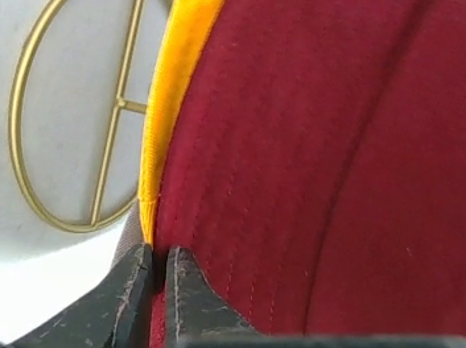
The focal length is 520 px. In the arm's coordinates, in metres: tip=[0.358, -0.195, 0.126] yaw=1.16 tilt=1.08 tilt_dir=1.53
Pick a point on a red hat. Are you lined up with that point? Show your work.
Red hat: pixel (379, 139)
Where the gripper would land if it went straight down: (159, 257)
Gap right in the picture ≈ 0.049 m
Gap up in the picture ≈ 0.028 m
Picture right, in the arm's axes = (cos(yaw), sin(yaw)) = (cos(1.16), sin(1.16)) = (0.399, 0.917)
Picture up, in the arm's axes = (-sin(yaw), cos(yaw)) = (-0.917, 0.399)
Move = gap right × picture right + gap up × picture up = 0.049 × (0.399, 0.917) + 0.028 × (-0.917, 0.399) = (-0.006, 0.056) m
Goal = tip + move = (0.358, -0.195) + (-0.006, 0.056) = (0.352, -0.139) m
Length of the move = √((-0.006)² + 0.056²) = 0.056 m
Lined up (within 0.02 m)? 0.056 ≥ 0.02, so no
